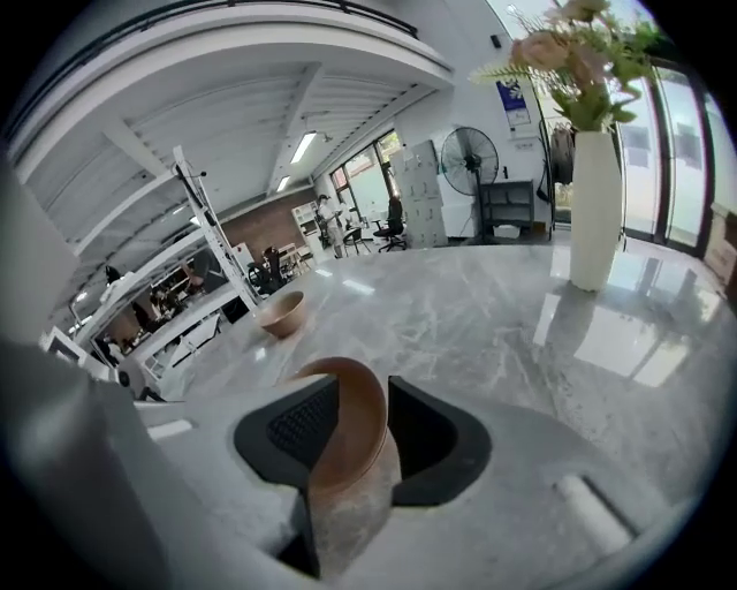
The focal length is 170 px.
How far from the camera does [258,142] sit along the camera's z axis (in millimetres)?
2222

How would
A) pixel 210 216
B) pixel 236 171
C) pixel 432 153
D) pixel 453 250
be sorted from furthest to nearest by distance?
pixel 236 171 → pixel 432 153 → pixel 210 216 → pixel 453 250

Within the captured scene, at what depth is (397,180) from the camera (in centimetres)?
293.6

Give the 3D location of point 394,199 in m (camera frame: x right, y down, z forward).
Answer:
(0.694, -2.059, 3.653)

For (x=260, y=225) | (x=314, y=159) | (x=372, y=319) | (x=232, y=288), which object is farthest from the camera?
(x=260, y=225)

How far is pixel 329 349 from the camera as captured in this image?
260mm

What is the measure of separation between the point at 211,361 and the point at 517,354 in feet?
2.00

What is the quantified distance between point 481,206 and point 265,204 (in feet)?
18.74

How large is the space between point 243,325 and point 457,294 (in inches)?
22.36

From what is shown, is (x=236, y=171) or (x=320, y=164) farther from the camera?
(x=320, y=164)

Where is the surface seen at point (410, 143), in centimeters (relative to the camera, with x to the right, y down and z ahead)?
(88.3, -278.2, 265.3)

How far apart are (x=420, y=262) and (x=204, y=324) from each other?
2.74 m

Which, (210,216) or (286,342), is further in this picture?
(210,216)

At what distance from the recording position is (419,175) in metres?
2.55

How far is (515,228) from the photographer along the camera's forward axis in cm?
188.2

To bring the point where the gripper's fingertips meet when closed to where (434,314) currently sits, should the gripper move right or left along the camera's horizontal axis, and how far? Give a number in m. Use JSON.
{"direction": "right", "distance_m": 0.113}

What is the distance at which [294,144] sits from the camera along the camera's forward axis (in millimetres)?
2854

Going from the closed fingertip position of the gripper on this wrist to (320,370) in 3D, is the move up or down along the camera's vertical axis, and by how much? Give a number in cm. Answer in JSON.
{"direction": "down", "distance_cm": 3.1}

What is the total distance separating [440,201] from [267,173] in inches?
167.04

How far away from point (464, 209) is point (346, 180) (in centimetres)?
413.4

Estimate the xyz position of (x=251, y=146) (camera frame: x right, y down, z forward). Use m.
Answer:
(-2.001, -2.571, 2.252)

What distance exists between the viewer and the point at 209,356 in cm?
37.7

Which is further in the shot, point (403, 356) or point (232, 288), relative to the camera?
point (232, 288)

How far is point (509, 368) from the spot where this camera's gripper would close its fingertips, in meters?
0.16

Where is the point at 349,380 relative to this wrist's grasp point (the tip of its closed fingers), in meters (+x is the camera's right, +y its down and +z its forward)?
(-0.007, 0.037, 0.056)

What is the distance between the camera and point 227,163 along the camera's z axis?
90.91 inches

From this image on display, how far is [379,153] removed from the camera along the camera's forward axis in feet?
11.92
